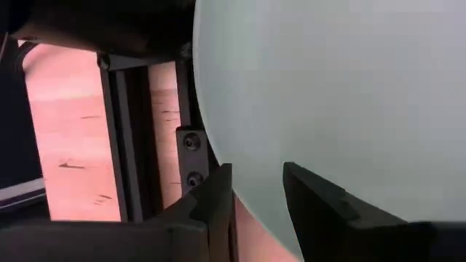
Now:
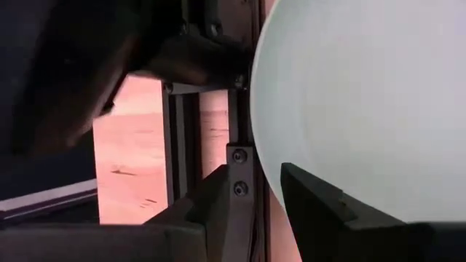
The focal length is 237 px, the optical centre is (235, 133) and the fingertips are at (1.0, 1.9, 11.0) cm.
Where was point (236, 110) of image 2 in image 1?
[186, 87]
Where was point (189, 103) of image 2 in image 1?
[133, 81]
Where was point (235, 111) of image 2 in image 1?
[185, 88]
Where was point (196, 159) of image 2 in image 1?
[148, 147]
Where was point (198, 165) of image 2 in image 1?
[151, 154]
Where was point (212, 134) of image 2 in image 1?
[165, 117]
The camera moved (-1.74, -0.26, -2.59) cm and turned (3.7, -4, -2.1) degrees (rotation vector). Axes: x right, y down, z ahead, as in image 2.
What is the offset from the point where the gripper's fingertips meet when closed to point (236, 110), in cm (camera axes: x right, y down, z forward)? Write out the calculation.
Match in image 1: (186, 87)
Lens distortion: small
Without the rotation = (186, 87) rotated by (-3.7, 4, 2.1) degrees = (205, 102)
Parallax in x = 205 − 236 = -31 px
Pixels from centre = 205 − 235 = -30 px
Depth = (focal length × move right − pixels from centre × move ahead) / parallax = (237 × (-1.74) − (-30) × (-2.59)) / (-31) = (-412.38 − 77.7) / (-31) = -490.08 / (-31) = 15.8 cm
Right of the camera = (x − centre x) × depth / focal length = (236 − 235) × 15.8 / 237 = 0.1 cm
Down from the camera = (y − centre y) × depth / focal length = (110 − 133) × 15.8 / 237 = -1.5 cm
Offset = (right, down, depth) − fingertips = (0.1, -1.5, 15.8) − (1.0, 1.9, 11.0) = (-0.9, -3.4, 4.8) cm
Between the fingers? no
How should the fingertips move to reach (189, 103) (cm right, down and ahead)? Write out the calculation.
Match in image 1: (133, 81)
Lens distortion: small
Without the rotation = (133, 81) rotated by (-3.7, 4, 2.1) degrees = (155, 95)
Parallax in x = 155 − 189 = -34 px
Pixels from centre = 155 − 235 = -80 px
Depth = (focal length × move right − pixels from centre × move ahead) / parallax = (237 × (-1.74) − (-80) × (-2.59)) / (-34) = (-412.38 − 207.2) / (-34) = -619.58 / (-34) = 18.2 cm
Right of the camera = (x − centre x) × depth / focal length = (189 − 235) × 18.2 / 237 = -3.5 cm
Down from the camera = (y − centre y) × depth / focal length = (103 − 133) × 18.2 / 237 = -2.3 cm
Offset = (right, down, depth) − fingertips = (-3.5, -2.3, 18.2) − (1.0, 1.9, 11.0) = (-4.5, -4.2, 7.2) cm
Between the fingers? no
